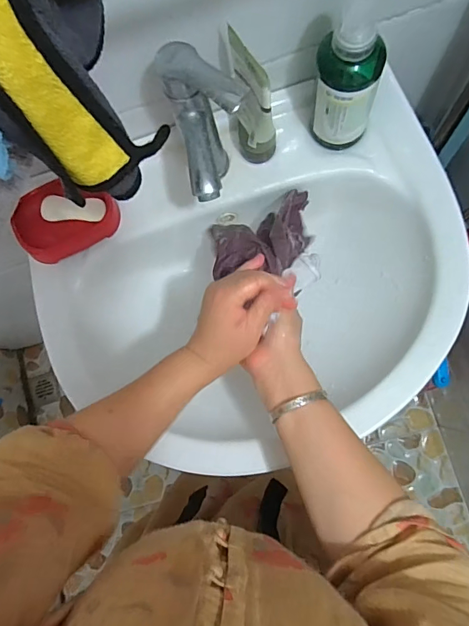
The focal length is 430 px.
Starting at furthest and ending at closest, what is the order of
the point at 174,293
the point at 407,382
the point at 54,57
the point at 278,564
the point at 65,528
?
the point at 174,293 > the point at 407,382 > the point at 278,564 > the point at 65,528 > the point at 54,57

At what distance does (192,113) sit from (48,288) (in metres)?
0.30

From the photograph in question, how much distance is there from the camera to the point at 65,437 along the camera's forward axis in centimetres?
35.9

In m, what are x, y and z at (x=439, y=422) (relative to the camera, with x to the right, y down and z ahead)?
(0.621, 0.336, 1.290)

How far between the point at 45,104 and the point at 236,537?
1.193ft

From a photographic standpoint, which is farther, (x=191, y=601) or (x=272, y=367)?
(x=272, y=367)

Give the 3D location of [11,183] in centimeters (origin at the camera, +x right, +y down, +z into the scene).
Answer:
(-19.3, -11.1, 38.0)

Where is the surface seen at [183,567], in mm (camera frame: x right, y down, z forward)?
(-35, 178, 291)

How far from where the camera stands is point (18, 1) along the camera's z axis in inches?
8.61

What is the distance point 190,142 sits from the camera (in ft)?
1.48

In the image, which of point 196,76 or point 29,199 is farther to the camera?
point 29,199

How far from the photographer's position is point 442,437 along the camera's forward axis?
4.184 ft

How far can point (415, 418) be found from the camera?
129.2 cm

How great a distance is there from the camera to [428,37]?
1.861 ft

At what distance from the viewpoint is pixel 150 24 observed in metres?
0.49

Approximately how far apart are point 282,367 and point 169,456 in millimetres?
190

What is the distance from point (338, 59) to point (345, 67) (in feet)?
0.04

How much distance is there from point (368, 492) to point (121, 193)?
0.32 metres

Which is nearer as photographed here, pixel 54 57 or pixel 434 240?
pixel 54 57

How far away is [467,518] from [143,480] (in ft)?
3.18

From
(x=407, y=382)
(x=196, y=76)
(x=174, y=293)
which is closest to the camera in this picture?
(x=196, y=76)

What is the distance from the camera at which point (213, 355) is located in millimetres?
422

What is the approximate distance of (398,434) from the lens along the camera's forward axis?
4.266 ft
